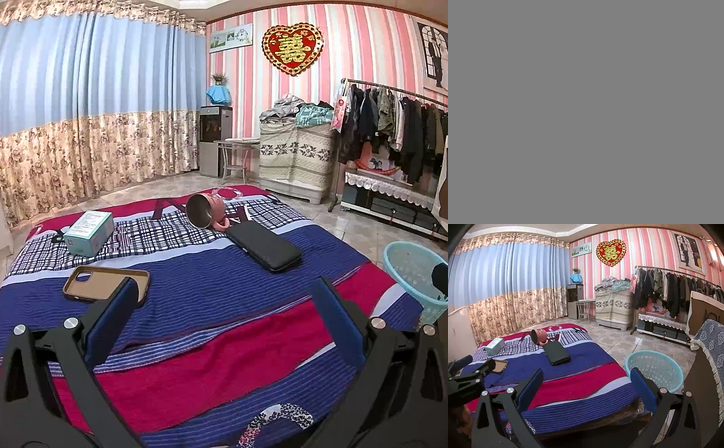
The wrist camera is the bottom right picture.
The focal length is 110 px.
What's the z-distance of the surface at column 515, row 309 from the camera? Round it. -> Approximately 2.1 m.
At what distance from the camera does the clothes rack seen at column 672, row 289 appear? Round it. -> It's roughly 1.2 m from the lens.
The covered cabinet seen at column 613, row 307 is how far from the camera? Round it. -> 2.0 m from the camera.
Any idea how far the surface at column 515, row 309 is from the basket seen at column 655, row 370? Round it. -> Roughly 2.7 m.
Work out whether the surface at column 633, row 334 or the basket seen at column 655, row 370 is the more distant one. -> That would be the surface at column 633, row 334.
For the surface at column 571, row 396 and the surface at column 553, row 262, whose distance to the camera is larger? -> Farther: the surface at column 553, row 262
